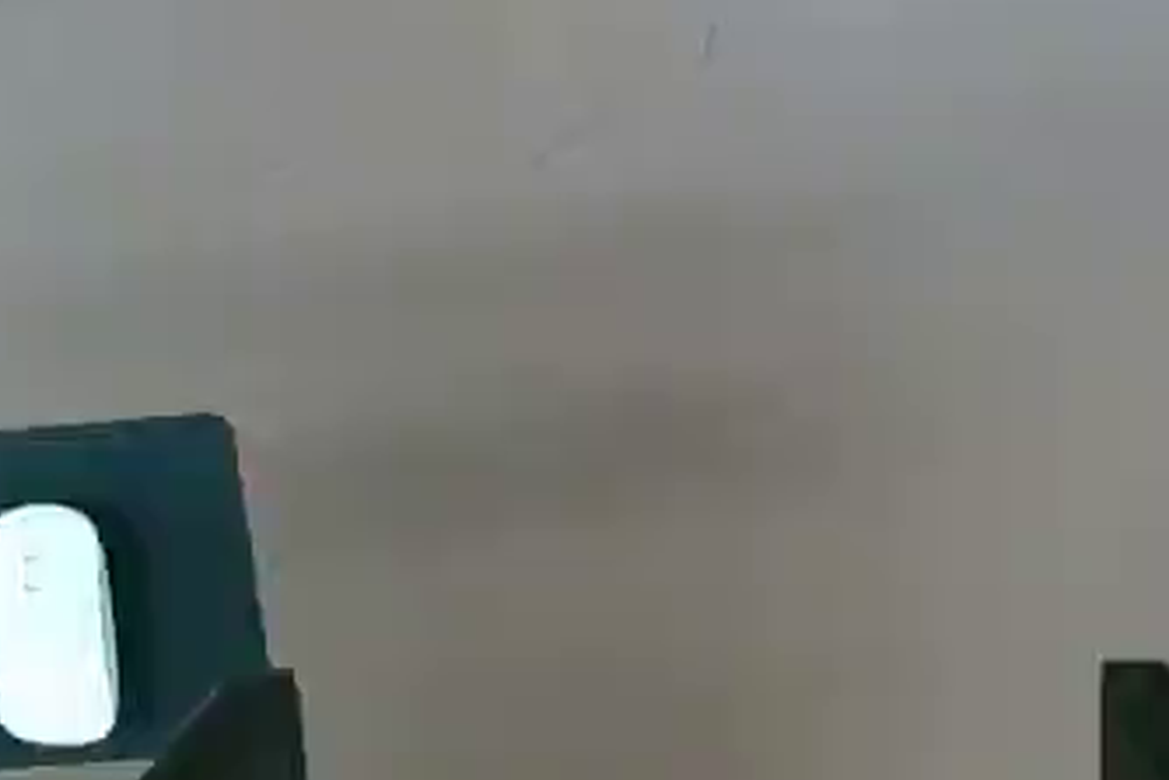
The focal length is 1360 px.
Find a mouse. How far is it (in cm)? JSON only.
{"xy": [40, 561], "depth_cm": 59.6}
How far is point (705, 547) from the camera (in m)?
0.62
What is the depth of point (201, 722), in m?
0.13
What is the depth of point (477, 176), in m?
0.60
